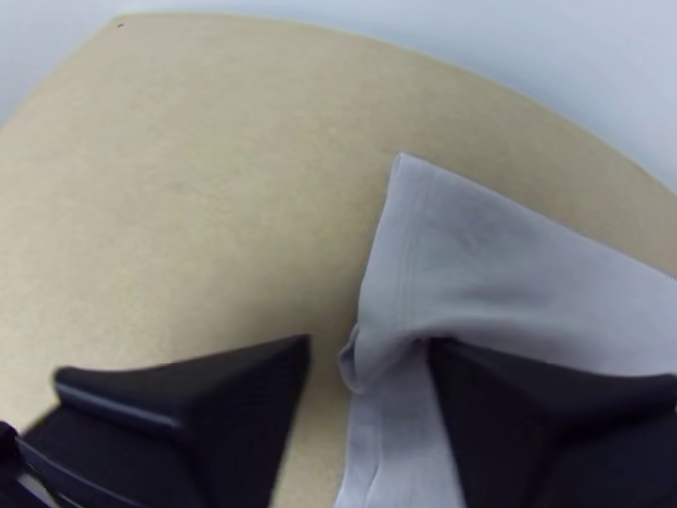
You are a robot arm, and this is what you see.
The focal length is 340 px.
- Tell me how far into the scene the spot at (296, 467) sits, measured from the camera.
- 10.3 centimeters.
- How far is the spot at (296, 164) from where the picture was taken?
- 16.3 centimeters.
- depth of the spot at (397, 276)
- It's 13.8 centimeters away.
- depth from camera for the spot at (384, 232)
- That's 15.2 centimeters.
- in the picture how much farther away the spot at (480, 61) is than the spot at (225, 137)
- The gap is 9.6 centimeters.
- How far away from the viewer does the spot at (414, 360) sit?
- Looks like 12.2 centimeters.
- How much distance lies between the spot at (397, 276) and the spot at (296, 467), point to point?
- Best guess: 8.5 centimeters.
